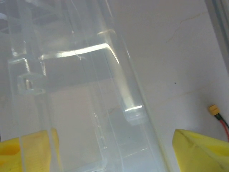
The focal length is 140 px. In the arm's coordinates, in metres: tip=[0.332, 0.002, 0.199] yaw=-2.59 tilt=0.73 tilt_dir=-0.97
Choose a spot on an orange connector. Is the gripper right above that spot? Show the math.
Orange connector: pixel (213, 109)
Spot straight below the gripper: (119, 127)
Error right in the image ≈ 0.179 m
Error up in the image ≈ 0.035 m
Image right, in the arm's axes = (cos(yaw), sin(yaw)) = (cos(-2.59), sin(-2.59)) = (-0.852, -0.524)
Image up, in the arm's axes = (-sin(yaw), cos(yaw)) = (0.524, -0.852)
Move = error right × image right + error up × image up = 0.179 × (-0.852, -0.524) + 0.035 × (0.524, -0.852) = (-0.134, -0.124) m
Goal = tip + move = (0.332, 0.002) + (-0.134, -0.124) = (0.198, -0.122) m
Length of the move = √((-0.134)² + (-0.124)²) = 0.183 m
Lined up (within 0.02 m)? 0.183 ≥ 0.02, so no
